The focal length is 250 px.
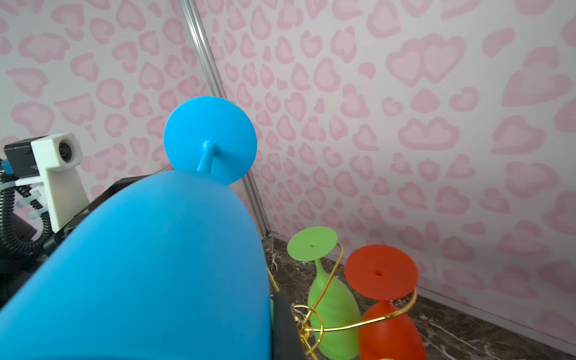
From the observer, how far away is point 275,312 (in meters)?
0.082

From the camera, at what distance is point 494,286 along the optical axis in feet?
1.832

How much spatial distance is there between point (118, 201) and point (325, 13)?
22.27 inches

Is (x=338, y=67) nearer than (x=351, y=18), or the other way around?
(x=351, y=18)

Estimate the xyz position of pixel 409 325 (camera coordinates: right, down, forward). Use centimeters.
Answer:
(14.4, 16.3, 32.4)

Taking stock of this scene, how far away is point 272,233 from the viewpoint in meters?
1.018

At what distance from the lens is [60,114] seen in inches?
21.44

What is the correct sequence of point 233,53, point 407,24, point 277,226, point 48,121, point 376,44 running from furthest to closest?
1. point 277,226
2. point 233,53
3. point 48,121
4. point 376,44
5. point 407,24

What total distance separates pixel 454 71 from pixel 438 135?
0.356 feet

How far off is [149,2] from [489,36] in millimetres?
789

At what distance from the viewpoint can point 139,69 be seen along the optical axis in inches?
25.79

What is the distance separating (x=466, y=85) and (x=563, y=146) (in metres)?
0.150

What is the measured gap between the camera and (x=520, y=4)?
35.3 centimetres

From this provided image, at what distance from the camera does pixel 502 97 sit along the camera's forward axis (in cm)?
41.0

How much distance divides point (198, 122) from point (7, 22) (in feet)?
2.147

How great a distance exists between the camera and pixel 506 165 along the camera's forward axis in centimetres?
44.8

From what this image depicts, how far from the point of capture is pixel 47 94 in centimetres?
52.4

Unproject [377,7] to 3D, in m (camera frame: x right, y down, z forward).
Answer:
(0.161, -0.295, 0.454)

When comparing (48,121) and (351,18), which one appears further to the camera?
(48,121)

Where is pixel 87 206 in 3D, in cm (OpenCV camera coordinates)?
(-21.7, 2.6, 25.4)

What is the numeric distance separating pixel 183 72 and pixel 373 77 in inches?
22.22

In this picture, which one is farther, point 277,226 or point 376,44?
point 277,226

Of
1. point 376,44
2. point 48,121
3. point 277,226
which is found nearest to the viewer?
point 376,44
